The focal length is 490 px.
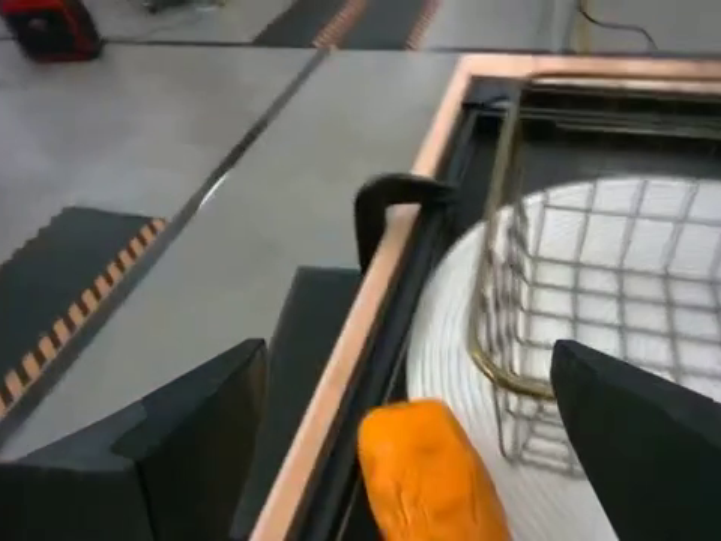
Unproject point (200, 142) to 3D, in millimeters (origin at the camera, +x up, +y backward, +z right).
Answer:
(574, -2186, -714)

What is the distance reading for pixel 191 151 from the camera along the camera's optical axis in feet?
7.034

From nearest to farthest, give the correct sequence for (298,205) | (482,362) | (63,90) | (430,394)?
(482,362) < (430,394) < (298,205) < (63,90)

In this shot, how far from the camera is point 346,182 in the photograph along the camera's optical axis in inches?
72.10

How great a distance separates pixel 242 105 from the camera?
2374 mm

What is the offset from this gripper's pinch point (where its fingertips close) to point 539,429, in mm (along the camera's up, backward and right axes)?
(-66, -152, 86)

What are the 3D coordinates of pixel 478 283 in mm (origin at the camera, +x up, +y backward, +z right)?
(-5, -180, 44)

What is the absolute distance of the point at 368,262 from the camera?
421 mm

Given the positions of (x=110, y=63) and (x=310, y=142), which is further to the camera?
(x=110, y=63)

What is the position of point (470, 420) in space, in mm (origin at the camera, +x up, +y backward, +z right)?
(-83, -269, 62)

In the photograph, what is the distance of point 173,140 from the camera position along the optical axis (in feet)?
7.303

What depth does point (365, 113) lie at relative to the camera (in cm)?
216.8

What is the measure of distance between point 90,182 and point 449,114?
203.0 cm

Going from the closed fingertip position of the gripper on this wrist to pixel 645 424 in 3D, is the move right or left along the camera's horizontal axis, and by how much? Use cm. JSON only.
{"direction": "right", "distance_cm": 3.3}

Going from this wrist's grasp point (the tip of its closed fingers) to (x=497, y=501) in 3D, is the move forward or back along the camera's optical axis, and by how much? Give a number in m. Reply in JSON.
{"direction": "forward", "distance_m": 0.102}

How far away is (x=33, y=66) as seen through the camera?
119.54 inches

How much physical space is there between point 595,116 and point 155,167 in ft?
6.517

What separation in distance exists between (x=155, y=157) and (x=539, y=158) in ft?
6.731

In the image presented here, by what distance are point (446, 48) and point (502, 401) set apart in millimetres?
2585

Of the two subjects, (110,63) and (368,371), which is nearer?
(368,371)

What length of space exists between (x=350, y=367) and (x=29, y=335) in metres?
1.583

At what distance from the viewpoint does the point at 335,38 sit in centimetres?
278.4

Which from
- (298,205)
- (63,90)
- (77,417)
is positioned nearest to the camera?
(77,417)

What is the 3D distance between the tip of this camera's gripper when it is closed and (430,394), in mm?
183

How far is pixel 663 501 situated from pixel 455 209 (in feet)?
1.092

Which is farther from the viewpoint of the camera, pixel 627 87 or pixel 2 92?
pixel 2 92

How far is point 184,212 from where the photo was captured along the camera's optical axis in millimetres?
1830
